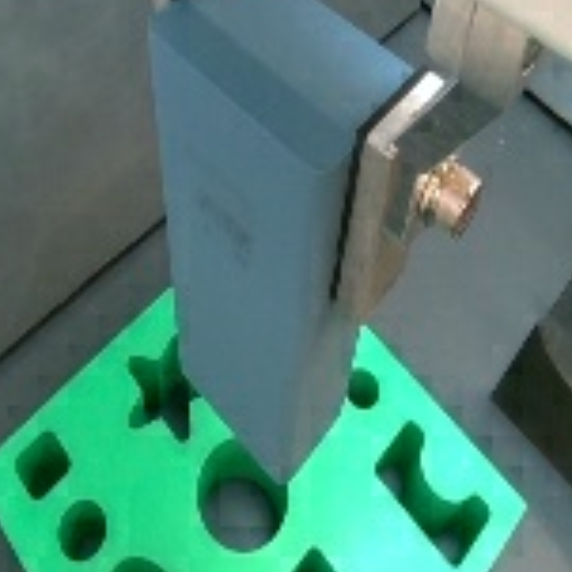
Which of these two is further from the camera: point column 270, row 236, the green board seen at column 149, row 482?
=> green board seen at column 149, row 482
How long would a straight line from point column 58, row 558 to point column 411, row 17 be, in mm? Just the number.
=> 528
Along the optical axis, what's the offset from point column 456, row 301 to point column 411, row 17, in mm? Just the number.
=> 157
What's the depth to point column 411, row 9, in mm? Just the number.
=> 639
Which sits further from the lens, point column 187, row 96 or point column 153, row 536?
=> point column 153, row 536
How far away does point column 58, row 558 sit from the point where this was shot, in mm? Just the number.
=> 314
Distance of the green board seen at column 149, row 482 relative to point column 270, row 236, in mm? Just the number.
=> 244
